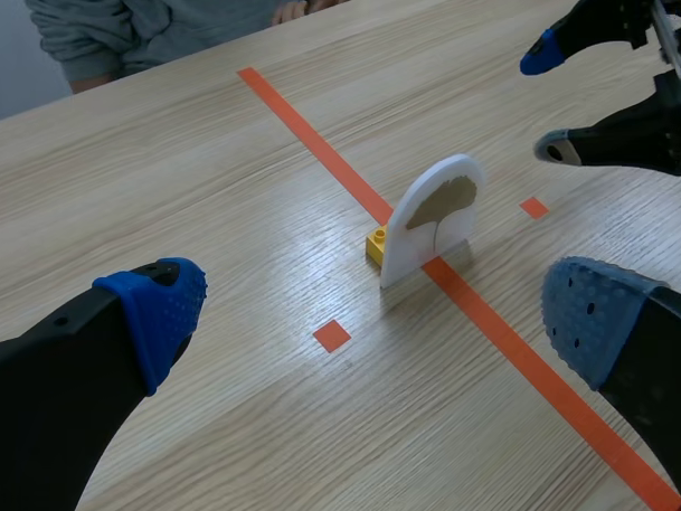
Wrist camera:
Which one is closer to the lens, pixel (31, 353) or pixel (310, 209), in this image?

Pixel (31, 353).

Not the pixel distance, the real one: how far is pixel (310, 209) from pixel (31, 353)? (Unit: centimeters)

32.3 cm.

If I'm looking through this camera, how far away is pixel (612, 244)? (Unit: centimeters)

36.8 cm.

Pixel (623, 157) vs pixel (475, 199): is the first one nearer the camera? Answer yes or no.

Yes.

